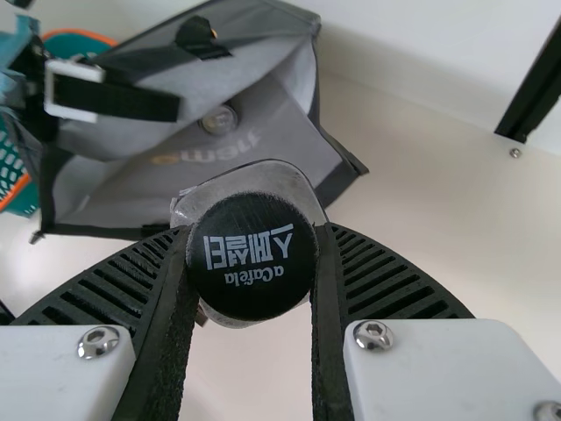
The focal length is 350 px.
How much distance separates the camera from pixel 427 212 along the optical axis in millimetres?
448

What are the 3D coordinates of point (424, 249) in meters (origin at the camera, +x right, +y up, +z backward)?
(0.180, -0.050, -0.430)

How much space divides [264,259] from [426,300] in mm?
42

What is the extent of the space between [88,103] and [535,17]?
406 mm

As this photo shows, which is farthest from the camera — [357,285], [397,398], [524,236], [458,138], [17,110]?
[458,138]

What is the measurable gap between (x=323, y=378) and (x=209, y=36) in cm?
26.6

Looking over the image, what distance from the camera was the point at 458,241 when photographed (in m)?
0.425

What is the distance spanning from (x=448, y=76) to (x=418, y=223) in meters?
0.193

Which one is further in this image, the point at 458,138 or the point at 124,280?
the point at 458,138

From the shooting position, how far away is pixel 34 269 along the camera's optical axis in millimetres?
536

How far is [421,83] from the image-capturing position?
47.6 cm

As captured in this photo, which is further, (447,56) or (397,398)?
(447,56)

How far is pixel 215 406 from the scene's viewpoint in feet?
1.336

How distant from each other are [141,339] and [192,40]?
0.253m

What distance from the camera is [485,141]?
46.9 centimetres

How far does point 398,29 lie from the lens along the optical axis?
0.425 m

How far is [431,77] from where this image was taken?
0.458 m

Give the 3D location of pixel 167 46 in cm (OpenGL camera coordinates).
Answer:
(-8.9, 12.8, -26.8)

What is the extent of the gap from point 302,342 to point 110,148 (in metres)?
0.301

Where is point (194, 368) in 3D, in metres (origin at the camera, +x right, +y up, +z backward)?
(-0.109, -0.199, -0.430)

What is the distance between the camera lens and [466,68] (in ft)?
1.362

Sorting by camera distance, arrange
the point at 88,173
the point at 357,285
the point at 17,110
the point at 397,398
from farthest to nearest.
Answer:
the point at 88,173 → the point at 17,110 → the point at 357,285 → the point at 397,398

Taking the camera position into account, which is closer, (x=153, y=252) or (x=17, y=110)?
(x=153, y=252)
